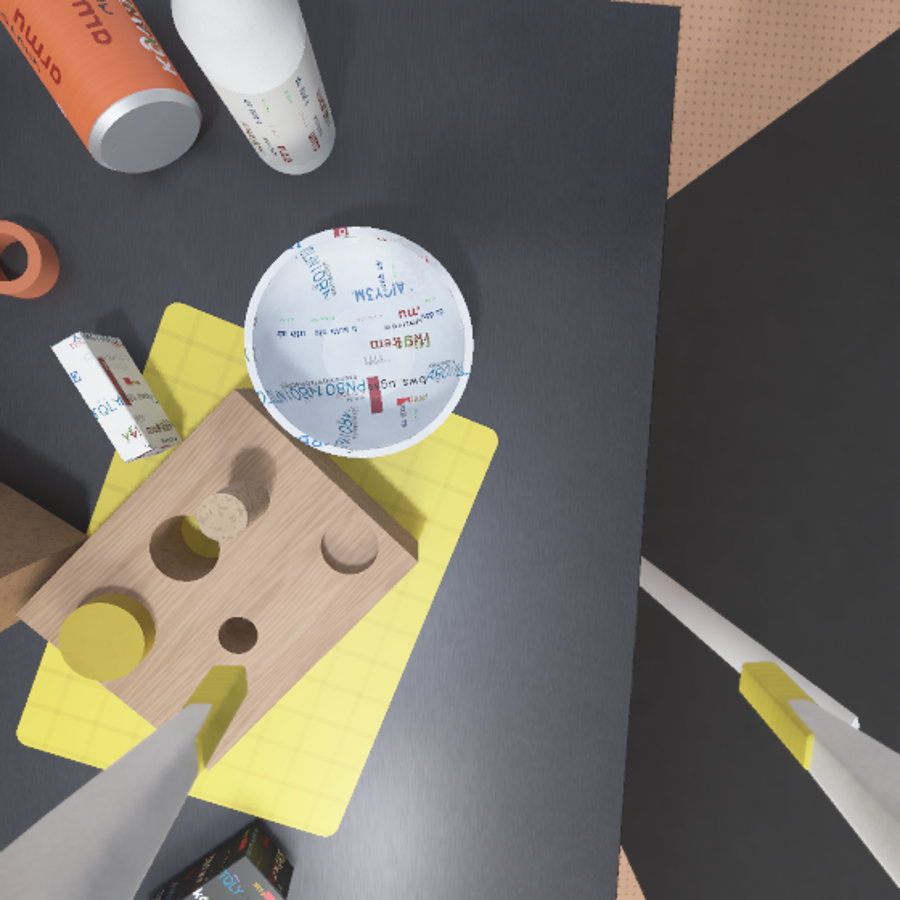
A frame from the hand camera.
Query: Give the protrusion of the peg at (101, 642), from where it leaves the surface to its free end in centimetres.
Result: about 1.6 centimetres
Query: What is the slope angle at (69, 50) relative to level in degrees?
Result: about 10 degrees
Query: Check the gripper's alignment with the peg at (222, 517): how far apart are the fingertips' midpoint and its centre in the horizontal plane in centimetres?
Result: about 13.1 centimetres
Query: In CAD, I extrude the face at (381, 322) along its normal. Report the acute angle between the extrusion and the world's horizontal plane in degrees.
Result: about 90 degrees
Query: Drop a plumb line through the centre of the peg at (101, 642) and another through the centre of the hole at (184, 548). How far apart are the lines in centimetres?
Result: about 7.6 centimetres
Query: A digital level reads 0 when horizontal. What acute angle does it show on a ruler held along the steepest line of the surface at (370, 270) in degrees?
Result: about 56 degrees
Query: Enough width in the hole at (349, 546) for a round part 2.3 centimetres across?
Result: yes
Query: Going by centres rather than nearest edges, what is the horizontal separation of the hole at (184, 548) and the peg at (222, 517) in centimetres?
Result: about 5.5 centimetres
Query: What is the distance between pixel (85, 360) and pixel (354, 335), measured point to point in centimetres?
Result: about 17.5 centimetres
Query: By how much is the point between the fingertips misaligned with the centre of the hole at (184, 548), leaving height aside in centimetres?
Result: about 17.9 centimetres
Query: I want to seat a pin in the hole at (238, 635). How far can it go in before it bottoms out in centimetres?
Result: about 3.0 centimetres
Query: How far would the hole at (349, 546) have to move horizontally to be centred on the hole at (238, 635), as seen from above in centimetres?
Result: about 10.0 centimetres
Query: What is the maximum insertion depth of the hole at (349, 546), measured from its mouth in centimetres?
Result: about 1.0 centimetres
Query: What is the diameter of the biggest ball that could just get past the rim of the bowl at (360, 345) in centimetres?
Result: about 13.2 centimetres
